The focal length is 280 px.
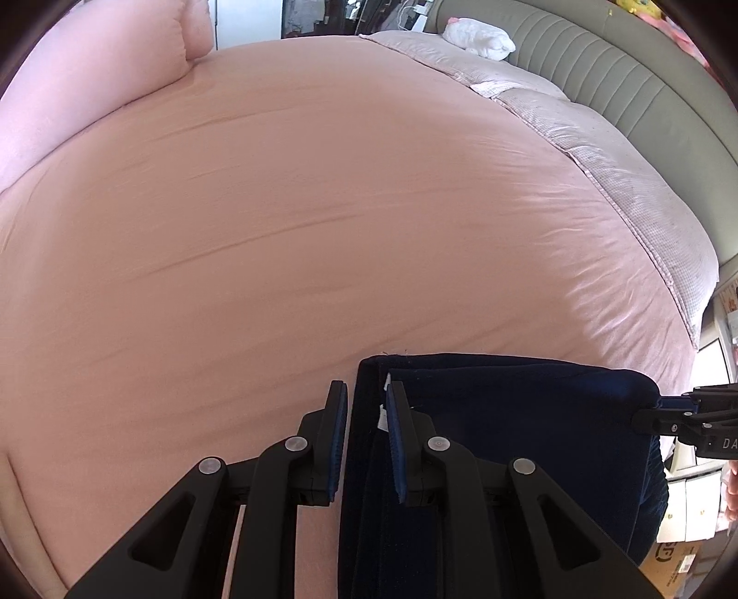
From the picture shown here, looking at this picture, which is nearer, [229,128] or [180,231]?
[180,231]

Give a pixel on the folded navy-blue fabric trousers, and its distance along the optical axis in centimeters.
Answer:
(507, 414), 15.1 centimeters

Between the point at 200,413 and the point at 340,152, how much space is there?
258 mm

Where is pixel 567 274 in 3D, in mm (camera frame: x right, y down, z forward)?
(190, -37, 218)

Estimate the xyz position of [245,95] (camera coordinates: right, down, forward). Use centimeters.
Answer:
(-19.1, -34.7, 32.3)

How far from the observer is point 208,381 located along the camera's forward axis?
141 mm

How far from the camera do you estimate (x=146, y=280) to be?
0.536ft

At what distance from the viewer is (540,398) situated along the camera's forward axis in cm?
15.8

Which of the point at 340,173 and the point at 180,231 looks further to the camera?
the point at 340,173

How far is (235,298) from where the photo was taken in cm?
16.7

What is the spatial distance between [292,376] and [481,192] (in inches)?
9.60

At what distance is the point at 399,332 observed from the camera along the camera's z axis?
0.561 feet

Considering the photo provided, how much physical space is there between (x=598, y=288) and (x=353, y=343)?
0.26 m

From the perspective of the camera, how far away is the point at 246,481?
2.61 inches

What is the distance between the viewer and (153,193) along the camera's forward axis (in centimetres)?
20.5

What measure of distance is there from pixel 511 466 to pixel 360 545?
0.10 metres

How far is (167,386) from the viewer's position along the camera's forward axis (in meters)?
0.14

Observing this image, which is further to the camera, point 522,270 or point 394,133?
point 394,133
